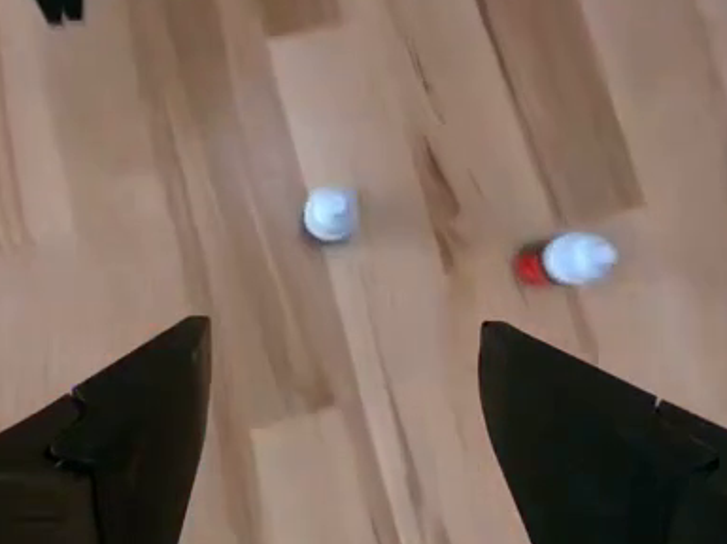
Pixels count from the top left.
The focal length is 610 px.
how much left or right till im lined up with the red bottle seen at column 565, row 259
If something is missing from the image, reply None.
Estimate: 3.1 in to the right.
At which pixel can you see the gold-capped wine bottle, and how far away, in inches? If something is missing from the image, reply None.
None
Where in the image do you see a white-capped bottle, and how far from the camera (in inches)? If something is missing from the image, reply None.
column 331, row 214, 7.7 in
